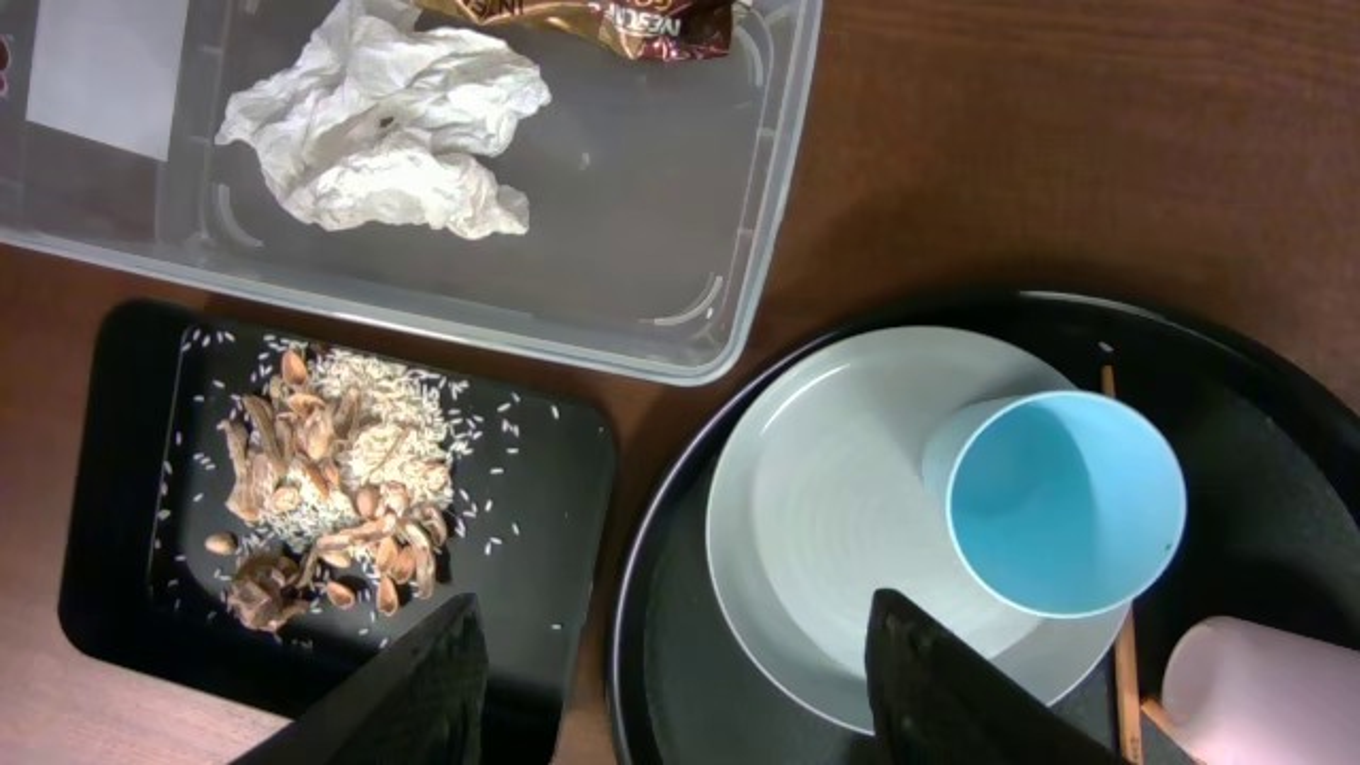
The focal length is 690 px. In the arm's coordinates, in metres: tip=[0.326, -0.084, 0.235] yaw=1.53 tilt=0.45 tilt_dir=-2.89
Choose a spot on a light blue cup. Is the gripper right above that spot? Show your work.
Light blue cup: at (1050, 468)
Where the gripper would land: (748, 445)
Error right in the picture ≈ 0.127 m
Error up in the picture ≈ -0.005 m
Picture right, in the arm's axes = (cos(yaw), sin(yaw)) = (cos(1.53), sin(1.53)) = (0.041, 0.999)
Picture up, in the arm's axes = (-sin(yaw), cos(yaw)) = (-0.999, 0.041)
Move = error right × picture right + error up × picture up = 0.127 × (0.041, 0.999) + (-0.005) × (-0.999, 0.041) = (0.010, 0.127) m
New position = tip + move = (0.326, -0.084) + (0.010, 0.127) = (0.336, 0.043) m
Length of the move = √(0.010² + 0.127²) = 0.127 m
Lined up (within 0.02 m)? 0.127 ≥ 0.02, so no
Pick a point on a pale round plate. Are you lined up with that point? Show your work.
Pale round plate: at (829, 532)
Where the gripper would land: (748, 445)
Error right in the picture ≈ 0.040 m
Error up in the picture ≈ -0.042 m
Picture right, in the arm's axes = (cos(yaw), sin(yaw)) = (cos(1.53), sin(1.53)) = (0.041, 0.999)
Picture up, in the arm's axes = (-sin(yaw), cos(yaw)) = (-0.999, 0.041)
Move = error right × picture right + error up × picture up = 0.040 × (0.041, 0.999) + (-0.042) × (-0.999, 0.041) = (0.044, 0.038) m
New position = tip + move = (0.326, -0.084) + (0.044, 0.038) = (0.370, -0.046) m
Length of the move = √(0.044² + 0.038²) = 0.058 m
Lined up (within 0.02 m)? 0.058 ≥ 0.02, so no
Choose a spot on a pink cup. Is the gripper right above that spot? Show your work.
Pink cup: at (1259, 683)
Where the gripper would land: (748, 445)
Error right in the picture ≈ 0.200 m
Error up in the picture ≈ -0.084 m
Picture right, in the arm's axes = (cos(yaw), sin(yaw)) = (cos(1.53), sin(1.53)) = (0.041, 0.999)
Picture up, in the arm's axes = (-sin(yaw), cos(yaw)) = (-0.999, 0.041)
Move = error right × picture right + error up × picture up = 0.200 × (0.041, 0.999) + (-0.084) × (-0.999, 0.041) = (0.092, 0.196) m
New position = tip + move = (0.326, -0.084) + (0.092, 0.196) = (0.418, 0.112) m
Length of the move = √(0.092² + 0.196²) = 0.217 m
Lined up (within 0.02 m)? 0.217 ≥ 0.02, so no
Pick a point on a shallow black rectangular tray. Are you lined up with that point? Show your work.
Shallow black rectangular tray: at (149, 619)
Where the gripper would land: (748, 445)
Error right in the picture ≈ -0.333 m
Error up in the picture ≈ -0.108 m
Picture right, in the arm's axes = (cos(yaw), sin(yaw)) = (cos(1.53), sin(1.53)) = (0.041, 0.999)
Picture up, in the arm's axes = (-sin(yaw), cos(yaw)) = (-0.999, 0.041)
Move = error right × picture right + error up × picture up = -0.333 × (0.041, 0.999) + (-0.108) × (-0.999, 0.041) = (0.094, -0.337) m
New position = tip + move = (0.326, -0.084) + (0.094, -0.337) = (0.420, -0.421) m
Length of the move = √(0.094² + (-0.337)²) = 0.350 m
Lined up (within 0.02 m)? 0.350 ≥ 0.02, so no
